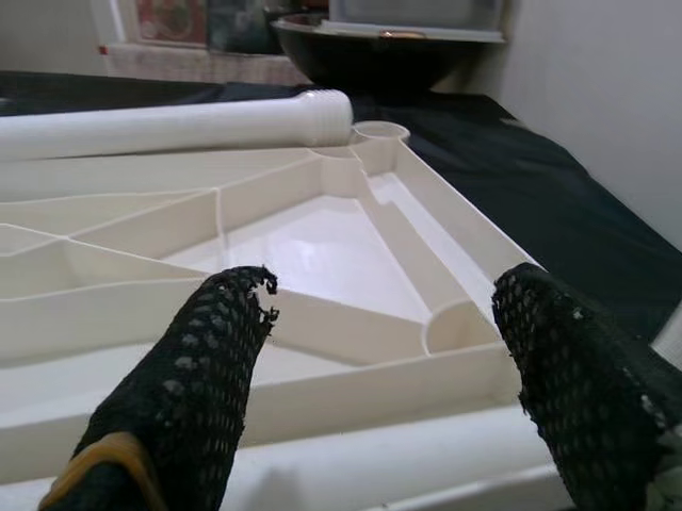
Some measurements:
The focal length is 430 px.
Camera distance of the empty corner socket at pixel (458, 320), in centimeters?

Roughly 19.3 cm from the viewpoint.

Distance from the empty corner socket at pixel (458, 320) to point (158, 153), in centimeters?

Approximately 27.1 cm.

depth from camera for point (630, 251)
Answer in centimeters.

It's 30.4 cm away.

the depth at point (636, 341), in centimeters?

Approximately 6.6 cm.

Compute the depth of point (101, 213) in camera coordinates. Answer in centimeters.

Close to 27.4 cm.

